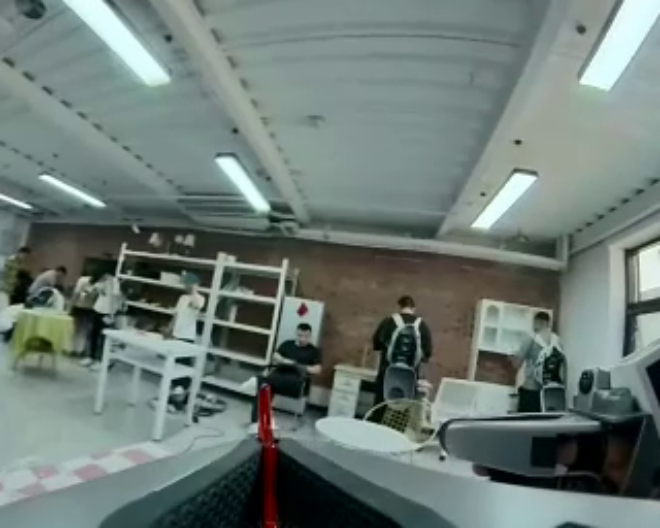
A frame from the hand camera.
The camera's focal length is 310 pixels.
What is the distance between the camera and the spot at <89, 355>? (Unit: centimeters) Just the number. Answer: 350.8
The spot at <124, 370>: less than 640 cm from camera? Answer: yes
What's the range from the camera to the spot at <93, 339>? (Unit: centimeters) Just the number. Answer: 351.0
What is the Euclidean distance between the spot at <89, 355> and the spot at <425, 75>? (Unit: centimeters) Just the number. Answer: 507.6
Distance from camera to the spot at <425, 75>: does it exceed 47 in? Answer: yes
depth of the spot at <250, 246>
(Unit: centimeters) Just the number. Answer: 483.8
